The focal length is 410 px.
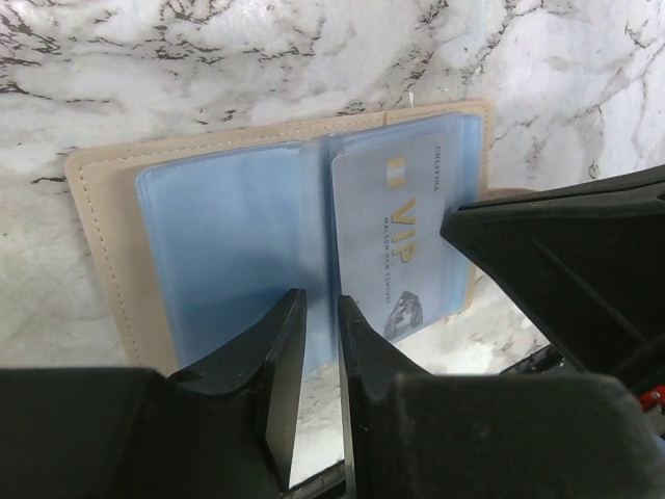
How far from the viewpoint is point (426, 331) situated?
210 mm

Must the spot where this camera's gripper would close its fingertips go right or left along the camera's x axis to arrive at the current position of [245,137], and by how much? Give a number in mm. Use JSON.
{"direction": "left", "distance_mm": 22}

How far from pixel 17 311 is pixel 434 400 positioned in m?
0.12

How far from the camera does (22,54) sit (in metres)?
0.09

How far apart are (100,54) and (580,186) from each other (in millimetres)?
153

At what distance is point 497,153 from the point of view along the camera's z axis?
19.0 centimetres

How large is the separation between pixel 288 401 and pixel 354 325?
26mm

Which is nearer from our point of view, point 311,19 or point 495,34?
point 311,19

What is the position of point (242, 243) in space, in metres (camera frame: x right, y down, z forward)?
(-0.030, -0.003, 0.131)

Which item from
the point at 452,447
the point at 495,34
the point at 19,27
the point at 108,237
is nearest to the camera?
the point at 452,447

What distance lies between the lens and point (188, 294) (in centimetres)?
12.4

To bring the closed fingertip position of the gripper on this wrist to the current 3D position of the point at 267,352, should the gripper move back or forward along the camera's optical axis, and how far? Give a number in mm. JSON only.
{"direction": "back", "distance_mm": 60}

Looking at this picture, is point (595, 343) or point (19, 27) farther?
point (595, 343)

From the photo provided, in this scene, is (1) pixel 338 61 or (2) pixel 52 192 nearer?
(2) pixel 52 192

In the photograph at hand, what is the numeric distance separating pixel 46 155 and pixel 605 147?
270mm

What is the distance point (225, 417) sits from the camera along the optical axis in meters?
0.05

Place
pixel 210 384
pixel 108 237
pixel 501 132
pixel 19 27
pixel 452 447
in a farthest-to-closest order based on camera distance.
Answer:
pixel 501 132, pixel 108 237, pixel 19 27, pixel 210 384, pixel 452 447

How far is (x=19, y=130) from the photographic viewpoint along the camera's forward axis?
9.9cm

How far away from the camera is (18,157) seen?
0.10m

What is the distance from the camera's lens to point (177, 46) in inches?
4.31

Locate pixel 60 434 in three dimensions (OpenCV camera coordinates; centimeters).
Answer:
(-2.1, 1.4, 3.1)

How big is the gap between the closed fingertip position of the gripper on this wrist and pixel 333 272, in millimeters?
17

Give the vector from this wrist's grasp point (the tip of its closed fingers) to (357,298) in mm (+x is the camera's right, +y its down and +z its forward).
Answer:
(16, -1, 18)

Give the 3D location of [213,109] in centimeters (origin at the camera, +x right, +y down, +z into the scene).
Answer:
(-3.6, -4.3, 12.0)

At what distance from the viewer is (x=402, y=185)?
0.517 ft

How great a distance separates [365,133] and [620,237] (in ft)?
0.29

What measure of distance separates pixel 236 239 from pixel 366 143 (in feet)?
0.19
